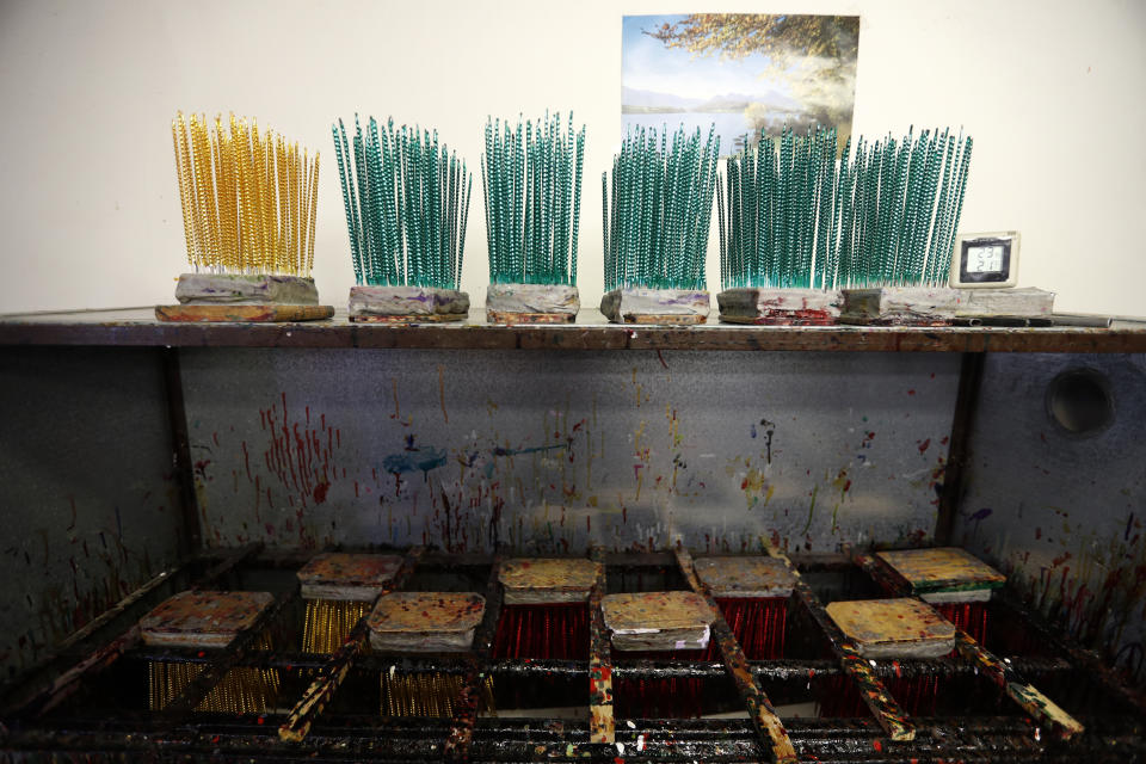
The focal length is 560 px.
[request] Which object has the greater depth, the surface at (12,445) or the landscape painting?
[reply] the landscape painting
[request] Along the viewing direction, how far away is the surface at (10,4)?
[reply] 98.6 cm
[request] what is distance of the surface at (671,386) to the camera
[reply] 94.9 cm
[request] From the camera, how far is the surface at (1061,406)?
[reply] 86.4 cm
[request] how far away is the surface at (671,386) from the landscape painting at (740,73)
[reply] 55.5 cm
